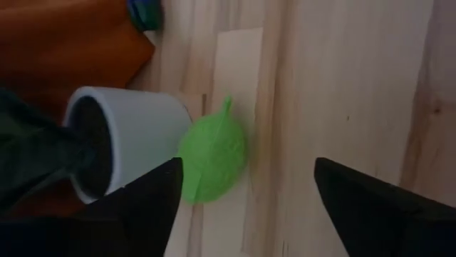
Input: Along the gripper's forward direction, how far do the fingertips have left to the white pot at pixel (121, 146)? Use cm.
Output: About 4.7 cm.
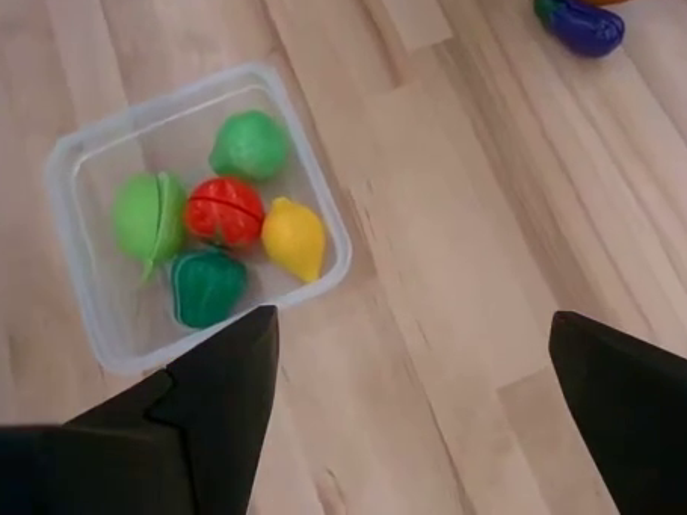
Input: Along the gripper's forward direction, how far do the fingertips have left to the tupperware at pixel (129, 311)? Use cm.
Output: About 23.2 cm.
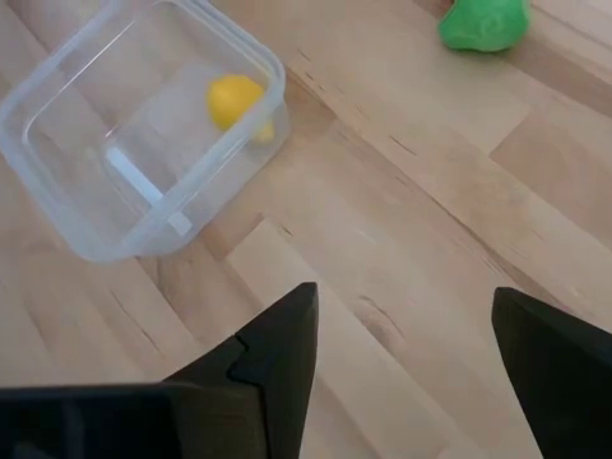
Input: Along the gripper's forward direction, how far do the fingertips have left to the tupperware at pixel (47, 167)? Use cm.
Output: About 19.8 cm.
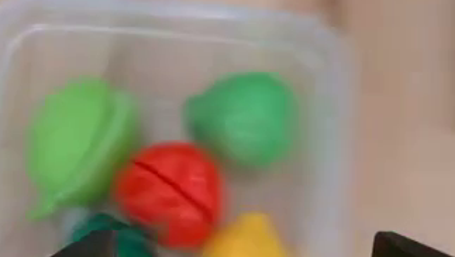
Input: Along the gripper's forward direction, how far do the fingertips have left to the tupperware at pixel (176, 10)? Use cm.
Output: About 12.9 cm.
